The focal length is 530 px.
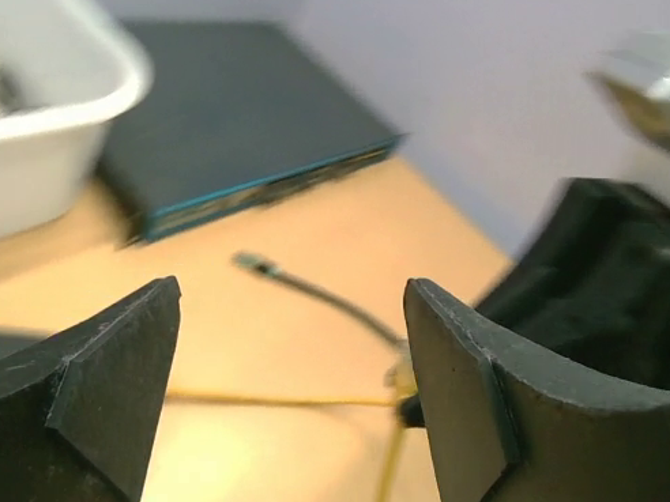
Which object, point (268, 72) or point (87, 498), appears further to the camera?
point (268, 72)

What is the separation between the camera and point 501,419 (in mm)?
87

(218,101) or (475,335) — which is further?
(218,101)

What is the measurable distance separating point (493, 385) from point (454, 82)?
742 millimetres

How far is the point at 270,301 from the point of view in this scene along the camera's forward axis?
0.505 meters

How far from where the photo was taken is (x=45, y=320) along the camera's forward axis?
38.8 cm

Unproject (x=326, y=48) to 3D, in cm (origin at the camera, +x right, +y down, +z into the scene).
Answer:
(-1.5, -33.5, 86.4)

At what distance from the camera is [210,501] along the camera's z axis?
36.3 centimetres

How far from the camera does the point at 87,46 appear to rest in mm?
427

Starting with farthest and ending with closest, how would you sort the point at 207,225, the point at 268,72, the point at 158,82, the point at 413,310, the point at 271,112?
the point at 268,72 → the point at 271,112 → the point at 158,82 → the point at 207,225 → the point at 413,310

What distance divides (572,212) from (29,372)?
0.198 meters

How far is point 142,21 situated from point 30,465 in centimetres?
68.3

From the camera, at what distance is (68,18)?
1.418 feet

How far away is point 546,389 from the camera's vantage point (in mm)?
74

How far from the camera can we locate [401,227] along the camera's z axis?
0.693 m

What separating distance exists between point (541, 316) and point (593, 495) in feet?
0.512

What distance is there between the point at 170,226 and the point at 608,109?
55.1cm

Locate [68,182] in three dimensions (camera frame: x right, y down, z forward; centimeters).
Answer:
(-20.8, -5.3, 40.5)

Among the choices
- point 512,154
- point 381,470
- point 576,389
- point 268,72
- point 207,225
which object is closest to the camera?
point 576,389

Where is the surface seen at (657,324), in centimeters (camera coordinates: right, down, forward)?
(11.2, 2.6, 19.1)

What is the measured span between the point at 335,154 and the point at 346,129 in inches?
2.73

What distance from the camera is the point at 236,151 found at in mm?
558
